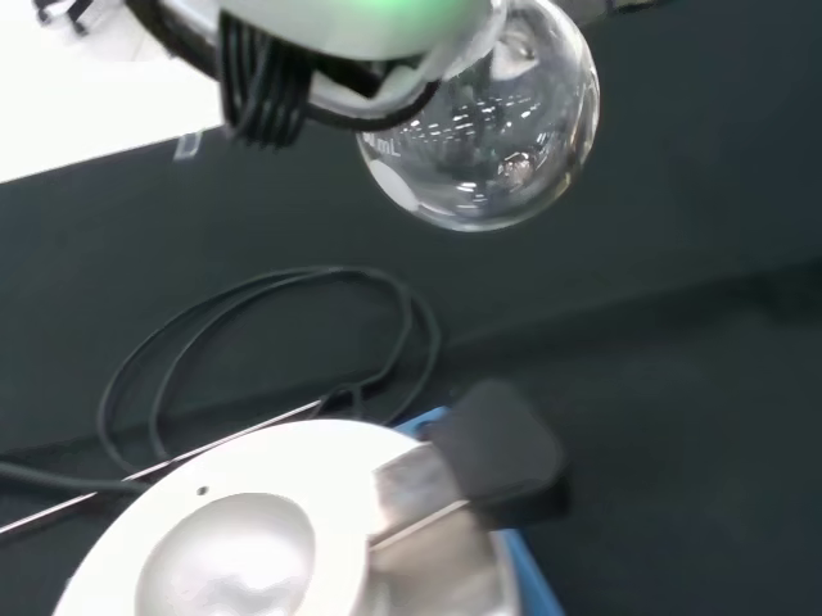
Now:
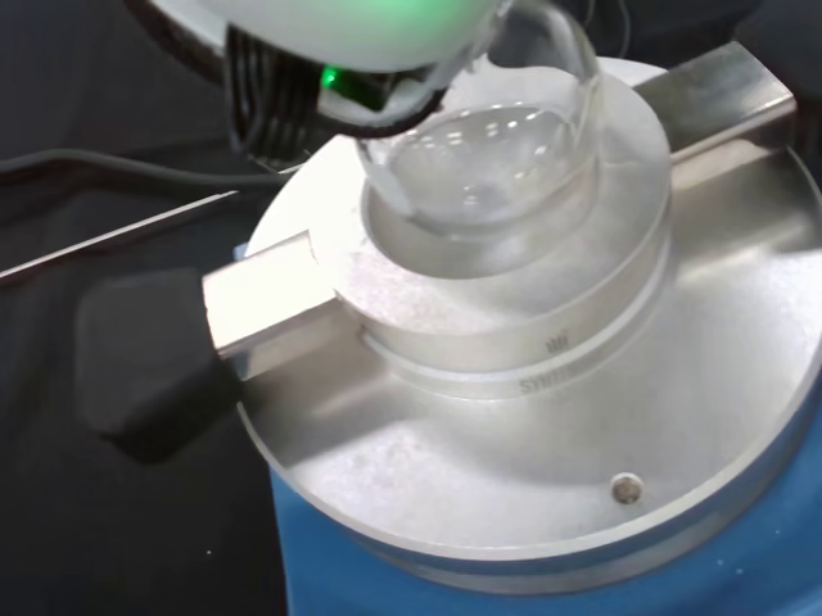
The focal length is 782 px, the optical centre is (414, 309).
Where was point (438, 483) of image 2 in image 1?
out of view
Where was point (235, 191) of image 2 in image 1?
[95, 493]
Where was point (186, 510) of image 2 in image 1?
out of view
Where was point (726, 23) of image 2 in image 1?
[518, 331]
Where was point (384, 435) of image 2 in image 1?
out of view
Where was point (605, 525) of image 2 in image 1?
out of view
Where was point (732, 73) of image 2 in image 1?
[423, 470]
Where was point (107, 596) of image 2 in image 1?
out of view
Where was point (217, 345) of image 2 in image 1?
out of view
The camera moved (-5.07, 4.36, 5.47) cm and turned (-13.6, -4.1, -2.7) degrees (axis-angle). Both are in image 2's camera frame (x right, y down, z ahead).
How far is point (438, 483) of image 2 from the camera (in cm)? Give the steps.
In image 1: out of view, so can't triangulate
Estimated depth ≈ 15.8 cm
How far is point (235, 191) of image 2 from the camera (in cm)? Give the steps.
In image 1: (95, 493)
Lens distortion: small
Corrected for the turn = (95, 493) rotated by (13.6, 4.1, 2.7) degrees = (162, 289)
Parallax in y = 289 - 191 = 98 px
Pixels from centre = 289 - 309 = -20 px
Depth = (focal length · move down - pixels from centre · move ahead) / parallax = (782 · 4.36 - (-20) · 5.47) / 98 = (3409.52 - (-109.4)) / 98 = 3518.92 / 98 = 35.9 cm
